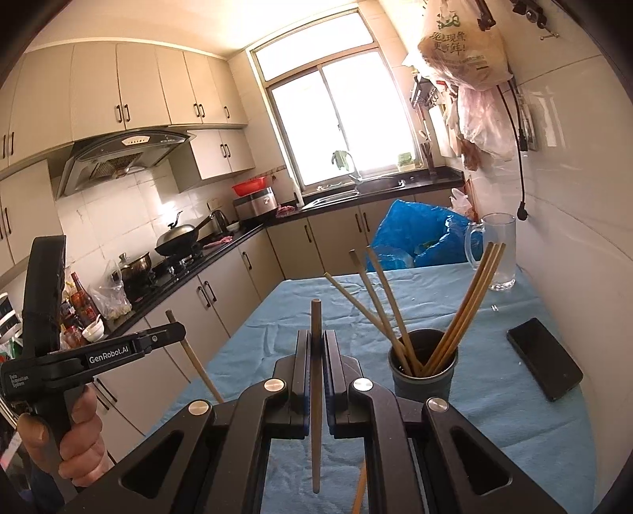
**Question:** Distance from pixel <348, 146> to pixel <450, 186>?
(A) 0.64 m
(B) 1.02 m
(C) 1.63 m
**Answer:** B

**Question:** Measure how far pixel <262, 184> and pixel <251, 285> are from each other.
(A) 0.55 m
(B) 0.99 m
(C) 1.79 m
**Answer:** B

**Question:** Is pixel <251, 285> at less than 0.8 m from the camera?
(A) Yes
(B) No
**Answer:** B

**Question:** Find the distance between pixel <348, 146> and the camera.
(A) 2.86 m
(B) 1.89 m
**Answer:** B

